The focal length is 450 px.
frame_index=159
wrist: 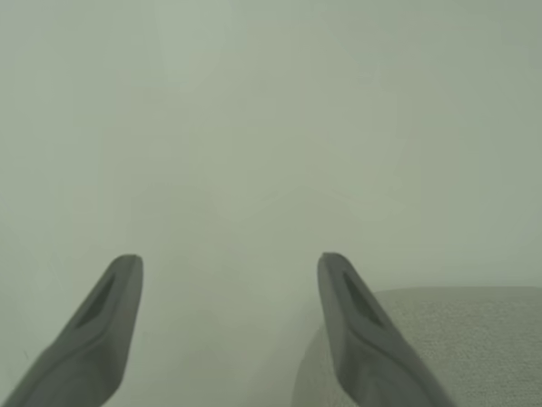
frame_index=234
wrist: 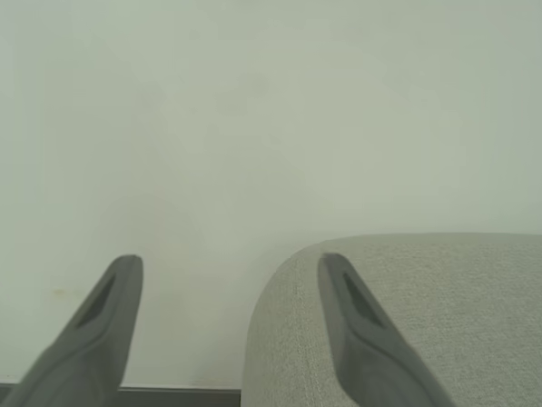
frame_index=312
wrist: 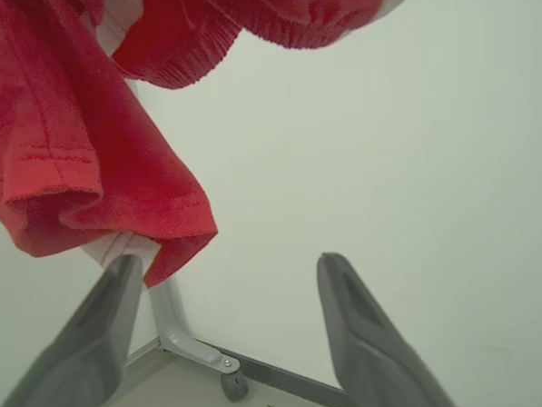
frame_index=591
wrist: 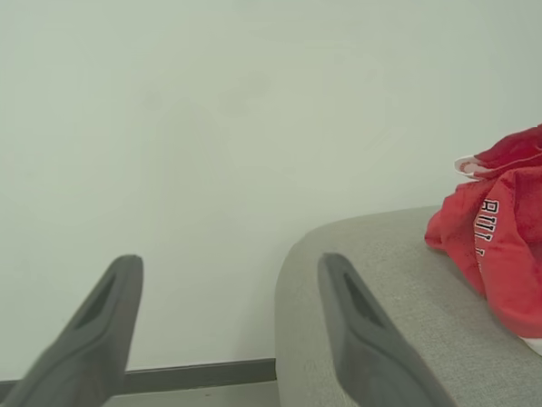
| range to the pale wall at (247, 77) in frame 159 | 43.3 centimeters |
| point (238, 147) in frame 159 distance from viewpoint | 45.3 centimeters |
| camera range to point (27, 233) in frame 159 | 49.4 centimeters |
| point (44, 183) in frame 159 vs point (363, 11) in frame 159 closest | point (363, 11) in frame 159 |
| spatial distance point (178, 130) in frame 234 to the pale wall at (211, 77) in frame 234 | 6.1 centimeters |
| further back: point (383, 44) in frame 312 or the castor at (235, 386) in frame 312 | the castor at (235, 386) in frame 312 |
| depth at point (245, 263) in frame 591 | 69.0 centimeters |
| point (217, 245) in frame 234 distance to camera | 50.3 centimeters |
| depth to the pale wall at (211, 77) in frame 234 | 43.6 centimeters |
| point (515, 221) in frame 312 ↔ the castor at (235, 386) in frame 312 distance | 56.0 centimeters |
